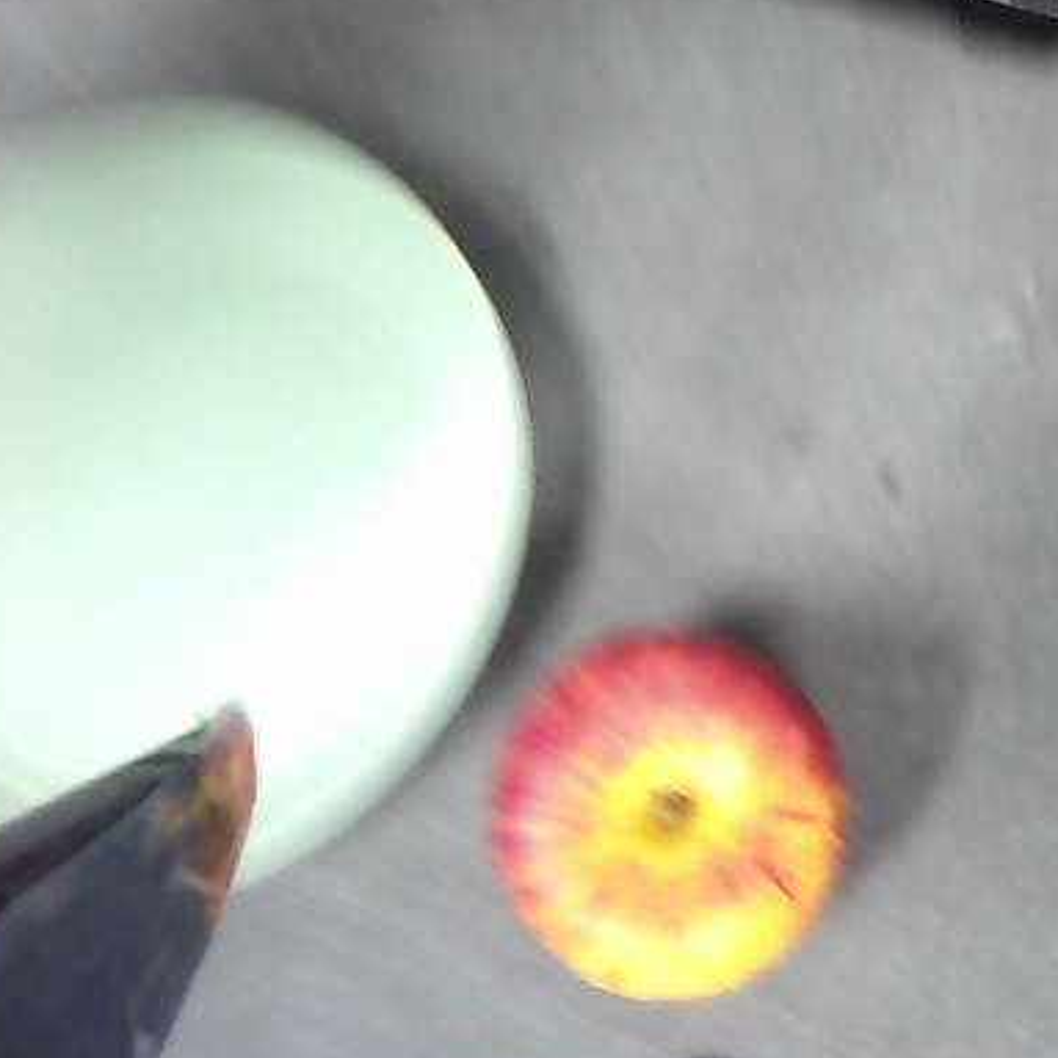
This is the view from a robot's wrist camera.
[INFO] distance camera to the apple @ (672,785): 23 cm
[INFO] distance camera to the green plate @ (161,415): 33 cm
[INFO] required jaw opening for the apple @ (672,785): 7 cm
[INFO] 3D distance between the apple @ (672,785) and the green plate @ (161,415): 19 cm
